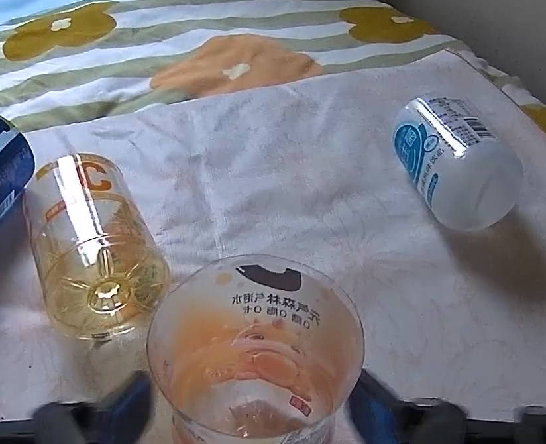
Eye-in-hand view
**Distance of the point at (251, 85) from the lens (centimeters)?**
Approx. 77 centimeters.

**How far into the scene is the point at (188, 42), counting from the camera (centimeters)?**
Approx. 89 centimeters.

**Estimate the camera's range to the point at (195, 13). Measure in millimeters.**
Approx. 994 millimeters.

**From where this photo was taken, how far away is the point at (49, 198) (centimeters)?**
Approx. 22 centimeters.

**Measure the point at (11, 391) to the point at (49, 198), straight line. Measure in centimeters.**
Approx. 9 centimeters.

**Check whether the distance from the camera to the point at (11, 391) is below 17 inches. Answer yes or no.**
Yes.

